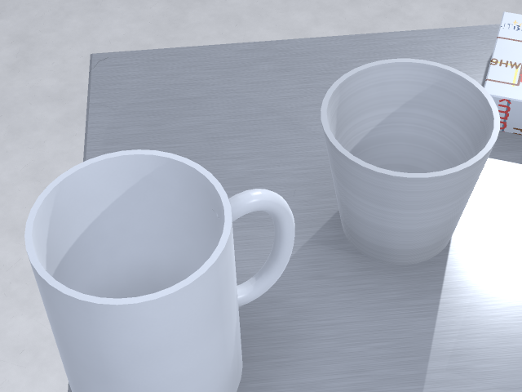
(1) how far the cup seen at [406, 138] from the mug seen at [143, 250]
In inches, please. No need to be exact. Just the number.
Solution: 6
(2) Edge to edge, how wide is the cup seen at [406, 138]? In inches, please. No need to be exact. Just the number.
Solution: 3
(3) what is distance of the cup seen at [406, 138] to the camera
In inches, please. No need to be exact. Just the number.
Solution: 21
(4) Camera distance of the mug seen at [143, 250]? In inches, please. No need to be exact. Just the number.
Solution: 18
